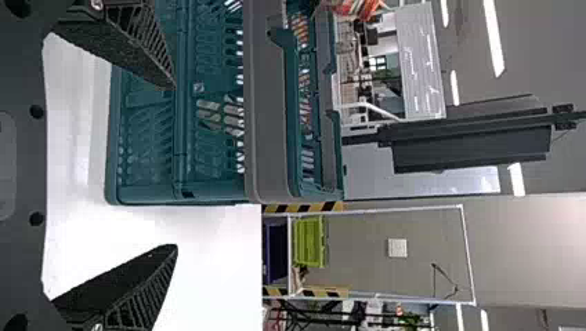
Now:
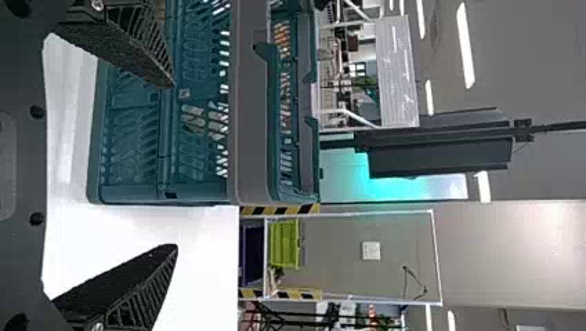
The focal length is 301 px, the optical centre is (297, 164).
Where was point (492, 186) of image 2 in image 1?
[527, 179]
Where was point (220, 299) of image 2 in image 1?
[244, 300]
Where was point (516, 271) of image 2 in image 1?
[557, 269]
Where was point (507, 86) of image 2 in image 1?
[542, 71]
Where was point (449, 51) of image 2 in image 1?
[476, 38]
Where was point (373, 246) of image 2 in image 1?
[400, 243]
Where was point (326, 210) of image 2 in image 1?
[351, 207]
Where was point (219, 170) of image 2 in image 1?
[239, 167]
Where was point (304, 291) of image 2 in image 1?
[330, 290]
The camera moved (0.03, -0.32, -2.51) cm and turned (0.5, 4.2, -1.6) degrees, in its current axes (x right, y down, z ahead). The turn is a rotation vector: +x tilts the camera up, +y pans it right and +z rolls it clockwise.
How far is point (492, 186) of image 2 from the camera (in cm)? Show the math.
Same point in image 1: (527, 179)
Lens distortion: small
Corrected for the turn = (527, 179) rotated by (-0.5, -4.2, 1.6) degrees = (493, 187)
Disparity in x = 493 − 492 = 1 px, too small to triangulate
Depth by eye ≈ 340.2 cm
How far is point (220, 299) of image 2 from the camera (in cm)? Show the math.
Same point in image 1: (244, 300)
Lens distortion: small
Corrected for the turn = (244, 300) rotated by (-0.5, -4.2, 1.6) degrees = (217, 304)
Disparity in y = 304 − 299 = 5 px, too small to triangulate
Depth by eye ≈ 70.2 cm
